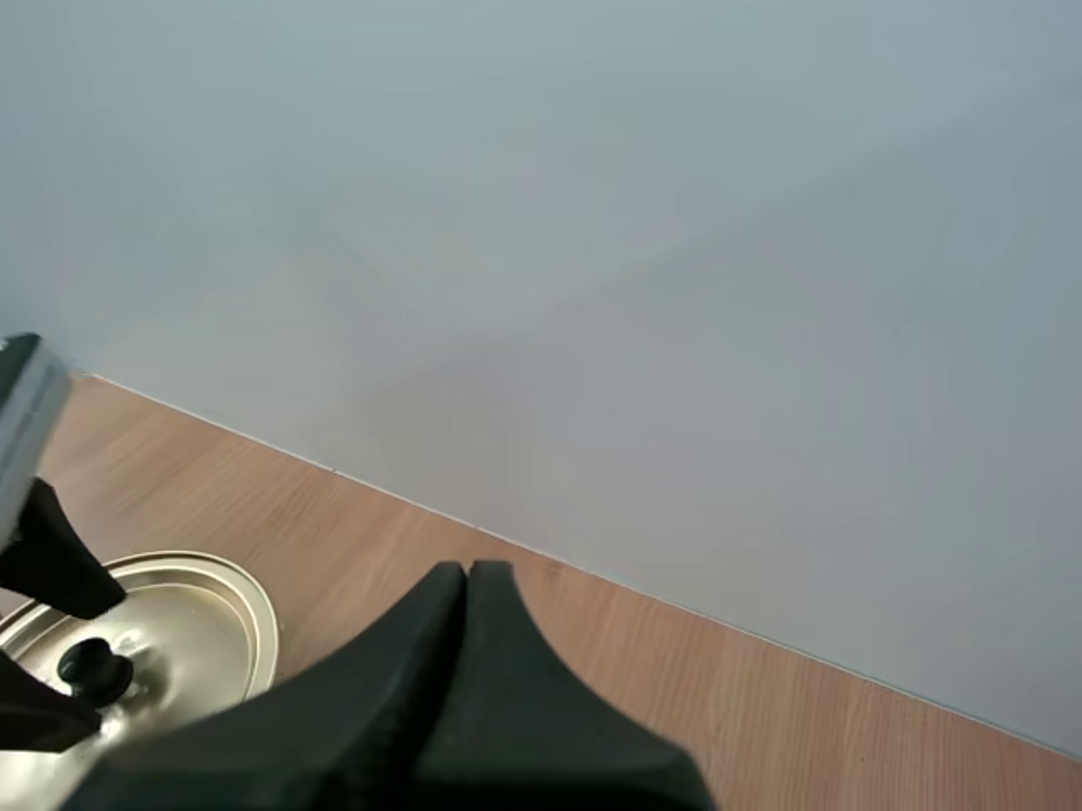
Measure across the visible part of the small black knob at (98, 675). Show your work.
True size ≈ 3.3 cm
Edges: (71, 648), (119, 696)
Size in pixels = sqrt((119 - 71)^2 + (696 - 648)^2) = 68 px
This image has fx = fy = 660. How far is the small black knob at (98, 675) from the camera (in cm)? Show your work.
Distance = focal length * true size / size in pixels = 660 * 3.3 / 68 = 32.0 cm
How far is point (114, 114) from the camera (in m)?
0.412
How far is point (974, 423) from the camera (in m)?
0.299
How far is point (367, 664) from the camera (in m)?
0.074
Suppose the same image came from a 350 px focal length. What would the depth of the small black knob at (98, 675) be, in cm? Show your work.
Distance = focal length * true size / size in pixels = 350 * 3.3 / 68 = 17.0 cm
